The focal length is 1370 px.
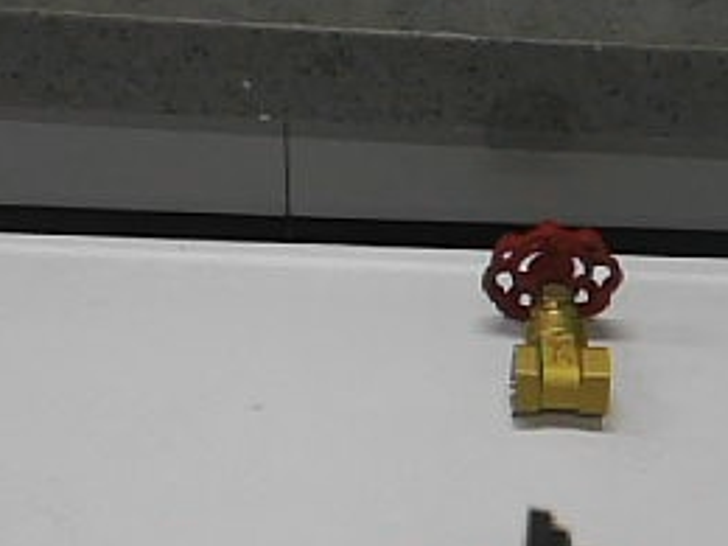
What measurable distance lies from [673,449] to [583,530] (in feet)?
0.181

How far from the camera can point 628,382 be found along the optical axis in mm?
500

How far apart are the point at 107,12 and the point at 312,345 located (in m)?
0.147

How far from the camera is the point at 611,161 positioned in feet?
1.864

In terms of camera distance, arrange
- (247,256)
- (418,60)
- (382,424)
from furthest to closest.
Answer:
(247,256), (418,60), (382,424)

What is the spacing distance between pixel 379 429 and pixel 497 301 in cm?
7.7

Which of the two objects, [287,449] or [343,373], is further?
[343,373]

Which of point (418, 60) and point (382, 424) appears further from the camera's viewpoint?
point (418, 60)

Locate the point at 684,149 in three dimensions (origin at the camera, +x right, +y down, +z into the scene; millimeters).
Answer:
(131, -51, 555)

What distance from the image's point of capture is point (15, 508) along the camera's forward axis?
17.54 inches

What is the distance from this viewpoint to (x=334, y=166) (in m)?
0.580

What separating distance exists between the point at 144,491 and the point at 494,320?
0.156m

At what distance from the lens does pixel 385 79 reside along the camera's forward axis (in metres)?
0.541

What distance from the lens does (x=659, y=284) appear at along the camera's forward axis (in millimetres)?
558

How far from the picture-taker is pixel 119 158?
0.579 metres

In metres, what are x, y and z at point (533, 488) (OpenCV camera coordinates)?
(0.056, 0.071, 0.448)

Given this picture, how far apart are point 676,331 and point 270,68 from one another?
0.188 m

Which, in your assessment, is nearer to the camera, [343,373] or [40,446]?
[40,446]

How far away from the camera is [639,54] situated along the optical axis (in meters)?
0.520

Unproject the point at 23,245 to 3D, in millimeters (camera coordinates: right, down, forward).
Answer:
(-138, -11, 585)

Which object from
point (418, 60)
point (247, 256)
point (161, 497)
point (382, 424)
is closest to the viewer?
point (161, 497)

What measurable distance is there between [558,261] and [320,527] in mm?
142

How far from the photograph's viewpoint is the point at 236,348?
0.521 meters
